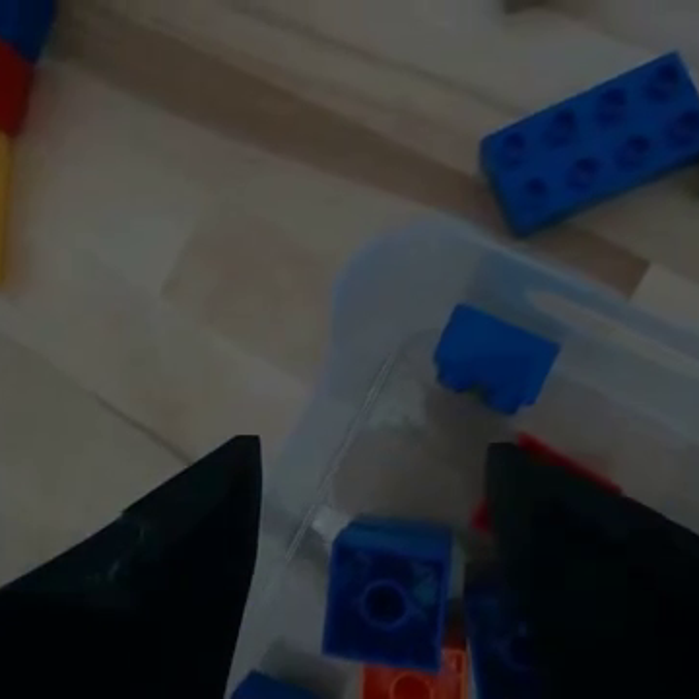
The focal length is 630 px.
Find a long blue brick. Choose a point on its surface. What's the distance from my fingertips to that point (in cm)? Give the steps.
Where the fingertips would meet: pixel (382, 460), depth ≈ 10.9 cm
Long blue brick: pixel (599, 136), depth ≈ 19.4 cm
Ahead = object depth − fingertip depth = 19.4 − 10.9 = 8.5 cm
Right of the fingertips ≈ 7.5 cm
Down from the fingertips ≈ -8.5 cm
Distance = √(ahead² + right² + down²) = √(8.5² + 7.5² + (-8.5)²) = 14.2 cm
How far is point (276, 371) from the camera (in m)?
0.23
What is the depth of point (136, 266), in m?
0.25
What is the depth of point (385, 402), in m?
0.22
